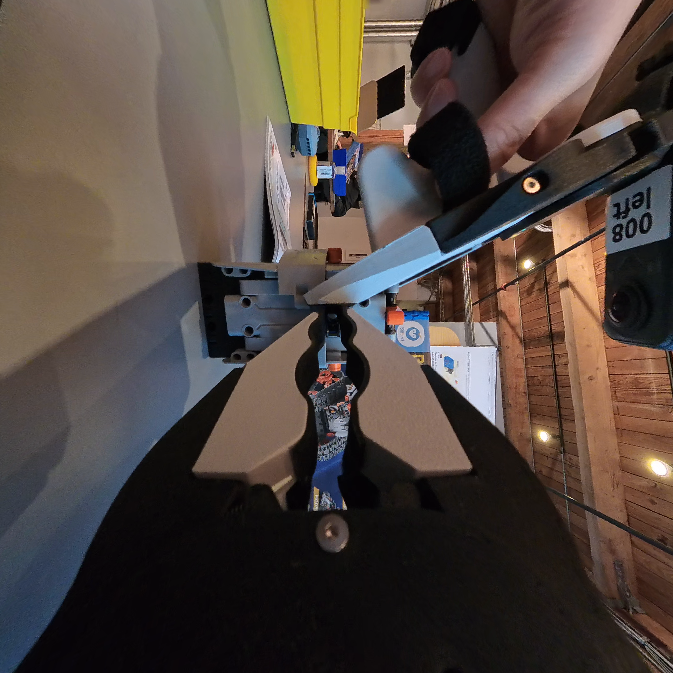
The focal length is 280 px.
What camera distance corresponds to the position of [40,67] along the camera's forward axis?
0.075 m

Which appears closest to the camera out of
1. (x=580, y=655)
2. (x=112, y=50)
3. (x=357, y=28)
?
(x=580, y=655)

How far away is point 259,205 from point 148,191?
0.558 feet

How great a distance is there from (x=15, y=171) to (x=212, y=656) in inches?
4.31

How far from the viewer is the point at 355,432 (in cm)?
7.3

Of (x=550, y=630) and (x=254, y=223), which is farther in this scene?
(x=254, y=223)

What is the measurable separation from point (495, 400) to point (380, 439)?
72.8 centimetres

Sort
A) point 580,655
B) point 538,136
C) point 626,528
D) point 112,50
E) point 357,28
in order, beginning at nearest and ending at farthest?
point 580,655, point 112,50, point 538,136, point 357,28, point 626,528

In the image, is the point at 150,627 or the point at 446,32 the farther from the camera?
the point at 446,32

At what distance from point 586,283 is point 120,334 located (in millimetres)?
3977

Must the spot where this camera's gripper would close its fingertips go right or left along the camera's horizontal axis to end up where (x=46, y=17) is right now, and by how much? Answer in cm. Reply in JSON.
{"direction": "left", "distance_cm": 7.7}

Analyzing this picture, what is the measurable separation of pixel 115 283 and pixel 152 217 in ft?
0.123

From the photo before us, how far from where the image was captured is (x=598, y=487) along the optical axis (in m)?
2.668

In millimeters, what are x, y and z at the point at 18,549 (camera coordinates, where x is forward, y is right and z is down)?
(71, -80, 53)

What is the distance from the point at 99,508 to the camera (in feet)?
0.309

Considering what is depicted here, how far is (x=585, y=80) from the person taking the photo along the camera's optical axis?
11.3 centimetres

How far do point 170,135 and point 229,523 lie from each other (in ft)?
0.533

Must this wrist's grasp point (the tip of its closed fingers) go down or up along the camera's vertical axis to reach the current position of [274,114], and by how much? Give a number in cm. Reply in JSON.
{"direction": "up", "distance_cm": 25.0}

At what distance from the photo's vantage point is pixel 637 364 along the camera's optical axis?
2.552 m

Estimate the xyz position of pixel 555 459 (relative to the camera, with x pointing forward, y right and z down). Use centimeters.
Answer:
(352.0, 272.4, 153.6)

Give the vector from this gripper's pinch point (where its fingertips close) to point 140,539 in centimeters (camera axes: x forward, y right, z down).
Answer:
(-10.0, -3.5, 5.1)

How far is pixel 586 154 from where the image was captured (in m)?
0.099

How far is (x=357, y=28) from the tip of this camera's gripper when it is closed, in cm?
35.2

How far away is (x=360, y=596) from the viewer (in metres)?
0.043

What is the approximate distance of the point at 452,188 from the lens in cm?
11.5

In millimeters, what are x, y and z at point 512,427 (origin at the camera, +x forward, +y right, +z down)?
(3971, 2472, 1279)
